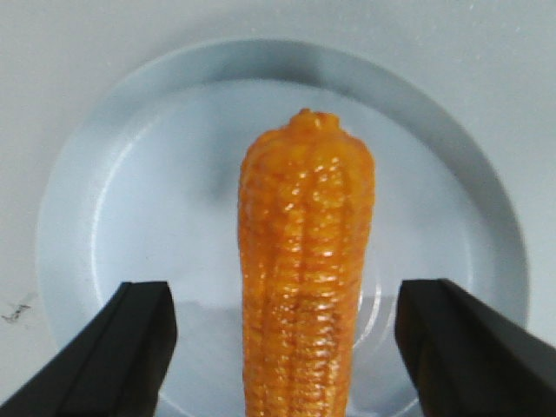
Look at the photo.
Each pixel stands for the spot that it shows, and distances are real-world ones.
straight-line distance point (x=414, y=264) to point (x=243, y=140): 81 millimetres
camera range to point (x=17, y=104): 181 millimetres
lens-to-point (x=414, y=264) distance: 165 millimetres
